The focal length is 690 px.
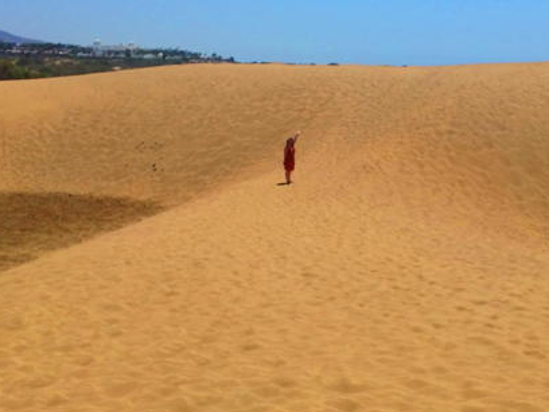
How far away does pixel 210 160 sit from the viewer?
71.0 feet

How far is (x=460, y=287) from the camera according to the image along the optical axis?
8695 millimetres

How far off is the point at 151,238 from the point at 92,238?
346 cm

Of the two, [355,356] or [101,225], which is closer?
[355,356]

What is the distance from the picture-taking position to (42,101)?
2741 cm

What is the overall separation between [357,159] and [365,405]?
43.3 feet

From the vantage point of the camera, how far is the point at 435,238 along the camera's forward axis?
11945 mm

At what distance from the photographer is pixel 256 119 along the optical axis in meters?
23.6

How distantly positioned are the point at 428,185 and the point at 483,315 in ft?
30.1

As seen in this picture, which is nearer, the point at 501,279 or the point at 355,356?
the point at 355,356

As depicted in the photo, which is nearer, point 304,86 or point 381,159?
point 381,159

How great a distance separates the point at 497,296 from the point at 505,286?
623 millimetres

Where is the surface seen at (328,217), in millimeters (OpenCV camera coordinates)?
(1034, 215, 13070)

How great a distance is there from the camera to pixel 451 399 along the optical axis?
536 centimetres

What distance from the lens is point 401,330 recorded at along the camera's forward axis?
713cm

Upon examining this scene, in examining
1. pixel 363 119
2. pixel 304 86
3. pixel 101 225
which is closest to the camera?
pixel 101 225

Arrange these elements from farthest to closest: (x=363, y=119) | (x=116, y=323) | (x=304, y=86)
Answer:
1. (x=304, y=86)
2. (x=363, y=119)
3. (x=116, y=323)

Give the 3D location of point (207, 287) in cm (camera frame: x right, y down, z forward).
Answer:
(-85, 103, 879)

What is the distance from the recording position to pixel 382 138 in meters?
19.4

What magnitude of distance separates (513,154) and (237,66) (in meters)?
15.4

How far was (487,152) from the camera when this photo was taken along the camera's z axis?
1831 centimetres

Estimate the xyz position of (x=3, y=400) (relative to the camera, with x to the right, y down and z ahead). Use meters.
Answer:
(-2.28, 1.63, 5.85)

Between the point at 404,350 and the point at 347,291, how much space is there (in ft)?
6.69
